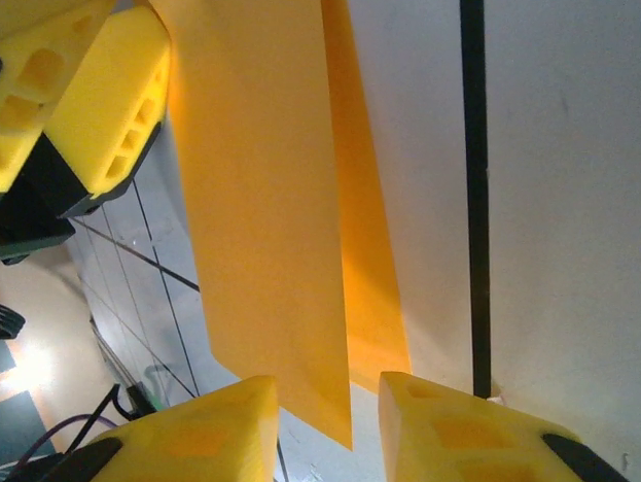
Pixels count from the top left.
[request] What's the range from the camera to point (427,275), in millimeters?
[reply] 85 millimeters
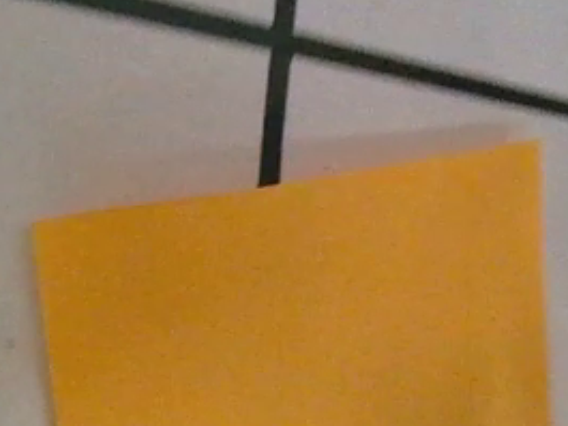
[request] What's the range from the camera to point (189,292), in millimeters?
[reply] 123 millimeters
